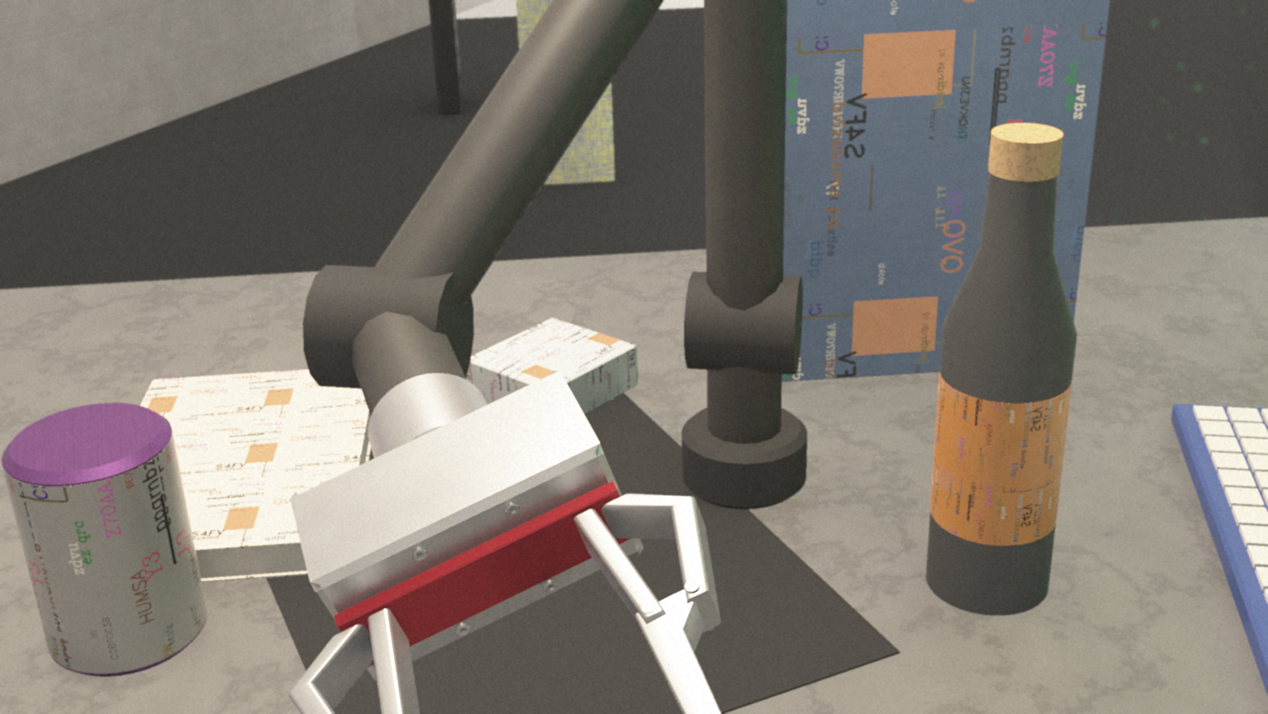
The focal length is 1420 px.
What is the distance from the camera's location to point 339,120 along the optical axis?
392.5 centimetres

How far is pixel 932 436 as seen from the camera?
2.787 feet

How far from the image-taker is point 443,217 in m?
0.600

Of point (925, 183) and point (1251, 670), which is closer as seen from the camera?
point (1251, 670)

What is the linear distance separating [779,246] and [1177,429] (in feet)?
0.925

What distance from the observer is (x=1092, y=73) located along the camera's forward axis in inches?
33.44

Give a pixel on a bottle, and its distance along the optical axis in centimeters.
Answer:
(1003, 392), 63.5 centimeters

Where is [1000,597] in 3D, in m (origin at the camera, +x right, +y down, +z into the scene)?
(0.176, 0.115, 0.681)

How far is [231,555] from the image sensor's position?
0.727m

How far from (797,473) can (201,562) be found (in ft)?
1.043

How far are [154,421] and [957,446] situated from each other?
372 mm

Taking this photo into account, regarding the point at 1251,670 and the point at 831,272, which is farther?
the point at 831,272

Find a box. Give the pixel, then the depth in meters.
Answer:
(562, 350), 0.904 meters

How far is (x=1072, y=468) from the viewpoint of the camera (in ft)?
2.657

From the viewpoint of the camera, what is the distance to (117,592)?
25.27 inches

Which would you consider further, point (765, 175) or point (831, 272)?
point (831, 272)

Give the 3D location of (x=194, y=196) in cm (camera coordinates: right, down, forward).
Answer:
(-104.0, -38.0, 336.1)

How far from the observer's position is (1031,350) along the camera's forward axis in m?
0.626

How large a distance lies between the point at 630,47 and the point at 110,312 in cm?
58.9
